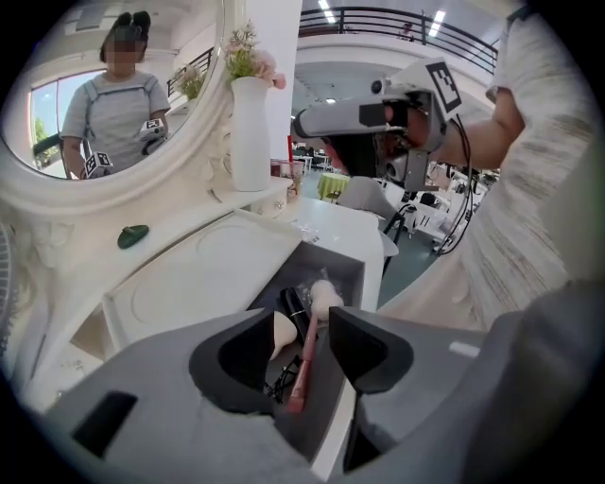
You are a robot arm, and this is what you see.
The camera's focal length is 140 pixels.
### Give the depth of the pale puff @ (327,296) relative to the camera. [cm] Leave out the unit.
16.8

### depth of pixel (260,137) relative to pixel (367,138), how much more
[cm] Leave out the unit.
11.9

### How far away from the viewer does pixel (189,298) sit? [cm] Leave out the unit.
11.4

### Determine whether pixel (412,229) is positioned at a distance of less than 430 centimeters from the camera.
yes

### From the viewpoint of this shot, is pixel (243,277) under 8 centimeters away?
no

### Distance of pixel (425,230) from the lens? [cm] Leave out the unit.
223.0

